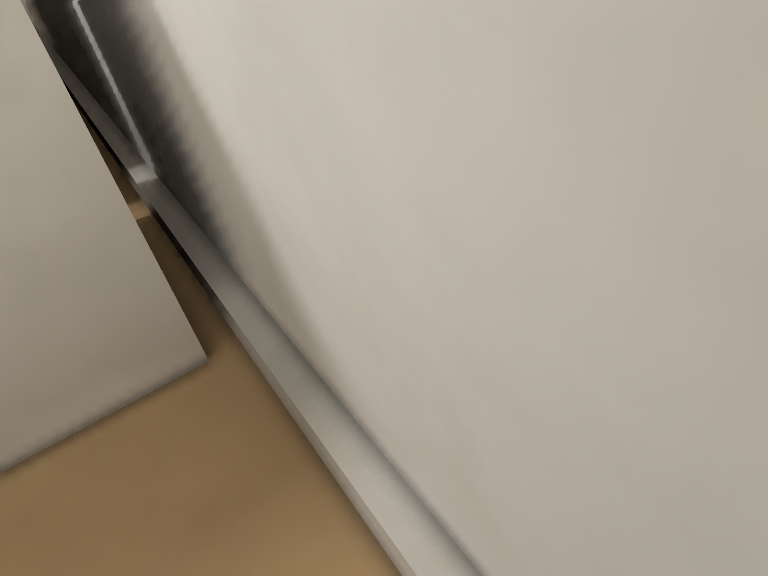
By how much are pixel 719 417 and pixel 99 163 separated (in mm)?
979

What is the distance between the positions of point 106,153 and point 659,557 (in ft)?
8.400

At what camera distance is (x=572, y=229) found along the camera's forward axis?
26.8 centimetres

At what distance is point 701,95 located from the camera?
0.185 metres

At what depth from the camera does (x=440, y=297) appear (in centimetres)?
42.8

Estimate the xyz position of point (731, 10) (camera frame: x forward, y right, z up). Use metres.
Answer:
(0.165, 0.109, 0.087)

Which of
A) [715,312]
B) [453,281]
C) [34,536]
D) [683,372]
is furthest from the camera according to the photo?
[34,536]

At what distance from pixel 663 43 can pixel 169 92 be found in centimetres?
95.8

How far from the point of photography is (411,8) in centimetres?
29.3

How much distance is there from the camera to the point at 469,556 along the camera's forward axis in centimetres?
71.8

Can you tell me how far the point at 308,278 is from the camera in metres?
0.750

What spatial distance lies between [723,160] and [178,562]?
0.996m

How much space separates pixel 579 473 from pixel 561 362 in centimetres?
9.9

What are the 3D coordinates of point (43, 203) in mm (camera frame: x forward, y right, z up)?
(902, -581, 144)

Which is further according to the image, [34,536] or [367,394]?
[34,536]

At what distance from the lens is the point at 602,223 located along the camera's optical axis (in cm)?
24.9

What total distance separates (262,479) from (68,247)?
1.823 ft

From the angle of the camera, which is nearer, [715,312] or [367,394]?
[715,312]

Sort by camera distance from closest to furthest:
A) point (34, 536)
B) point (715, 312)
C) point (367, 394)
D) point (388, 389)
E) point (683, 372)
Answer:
point (715, 312) → point (683, 372) → point (388, 389) → point (367, 394) → point (34, 536)

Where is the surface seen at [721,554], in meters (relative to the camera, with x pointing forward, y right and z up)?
(0.287, 0.183, -0.145)

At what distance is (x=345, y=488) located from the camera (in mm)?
921

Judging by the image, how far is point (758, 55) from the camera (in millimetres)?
165

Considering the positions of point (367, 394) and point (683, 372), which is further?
point (367, 394)
